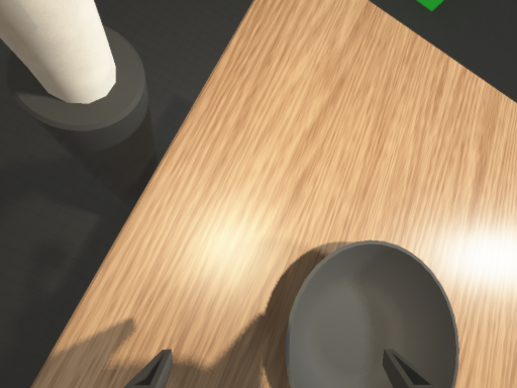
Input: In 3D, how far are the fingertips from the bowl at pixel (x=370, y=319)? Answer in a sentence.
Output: The bowl at pixel (x=370, y=319) sits 6.4 inches from the gripper's fingertips.
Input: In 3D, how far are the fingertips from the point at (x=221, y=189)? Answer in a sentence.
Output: The point at (x=221, y=189) sits 5.7 inches from the gripper's fingertips.
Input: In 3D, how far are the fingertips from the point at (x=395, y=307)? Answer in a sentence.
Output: The point at (x=395, y=307) sits 7.1 inches from the gripper's fingertips.
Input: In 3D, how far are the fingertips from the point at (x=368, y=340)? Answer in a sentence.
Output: The point at (x=368, y=340) sits 6.4 inches from the gripper's fingertips.
